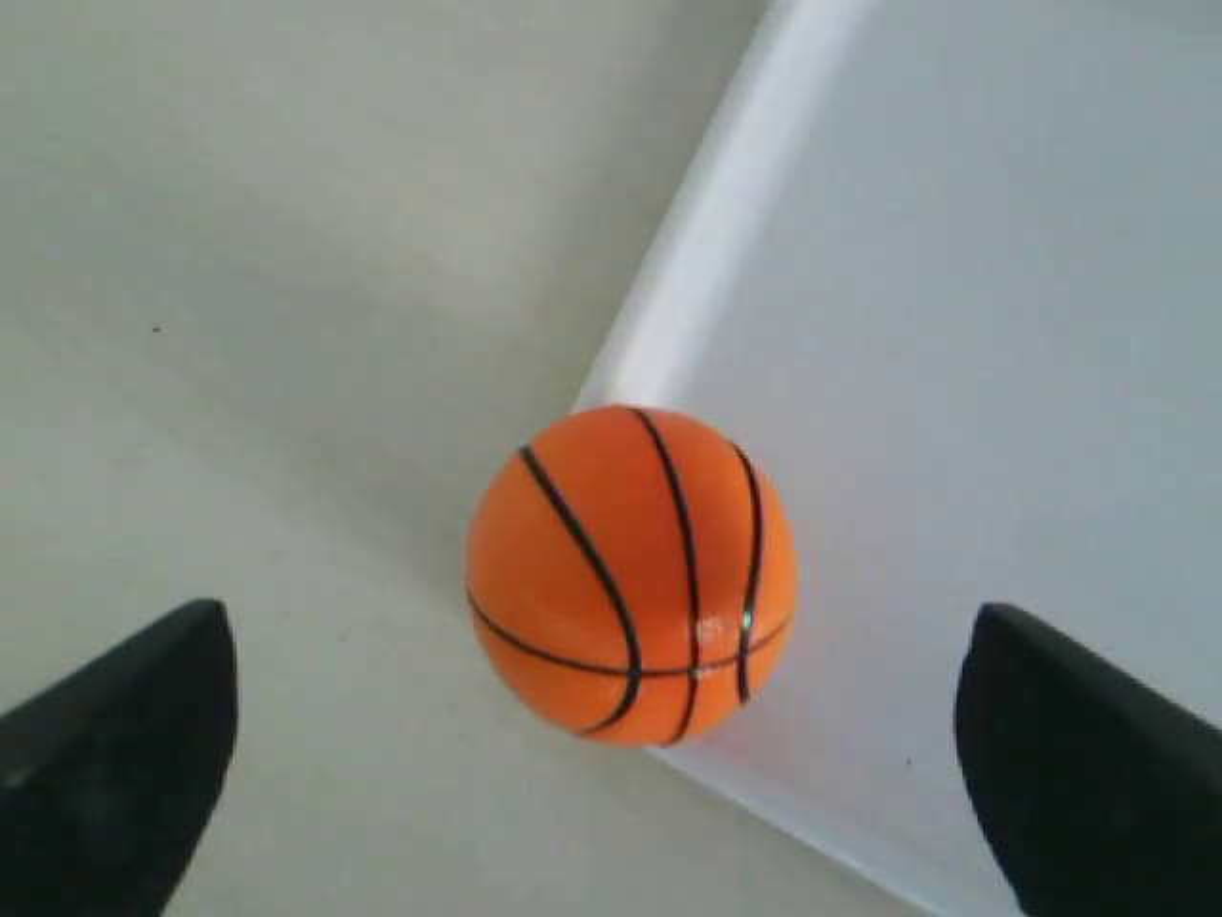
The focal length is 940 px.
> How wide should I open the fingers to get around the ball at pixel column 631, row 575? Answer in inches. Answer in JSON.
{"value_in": 2.1}
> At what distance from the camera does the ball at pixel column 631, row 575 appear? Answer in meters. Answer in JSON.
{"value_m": 0.142}
